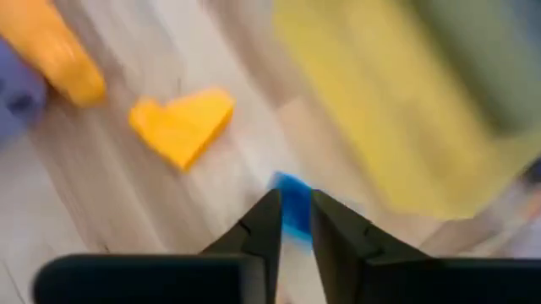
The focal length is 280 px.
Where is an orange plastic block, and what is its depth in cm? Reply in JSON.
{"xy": [177, 127], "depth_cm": 19.7}
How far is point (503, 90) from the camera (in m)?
0.289
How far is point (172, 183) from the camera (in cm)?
21.7
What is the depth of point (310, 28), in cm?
28.2
